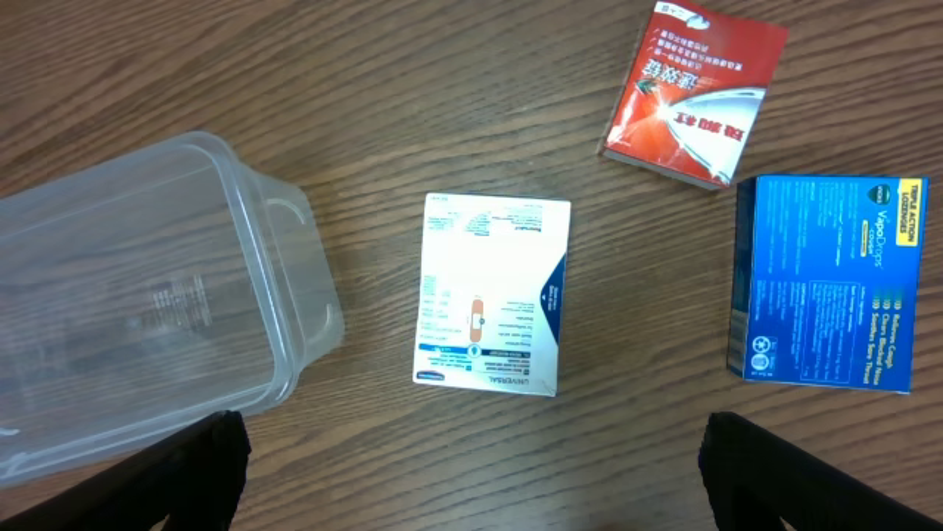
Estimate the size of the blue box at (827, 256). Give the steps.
Physical size ≈ 11.0 cm
Endpoints: (817, 384), (834, 177)
Size in the image = √((834 - 817)² + (384 - 177)²) = 208 px
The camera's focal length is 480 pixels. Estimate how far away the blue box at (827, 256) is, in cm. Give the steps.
Distance from the camera = focal length · physical size / size in the image = 480 · 11.0 / 208 = 25.4 cm
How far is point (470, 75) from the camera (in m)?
0.300
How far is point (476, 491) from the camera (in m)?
0.306
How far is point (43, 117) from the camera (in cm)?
34.1
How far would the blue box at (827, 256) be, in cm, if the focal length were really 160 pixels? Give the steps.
Distance from the camera = focal length · physical size / size in the image = 160 · 11.0 / 208 = 8.5 cm
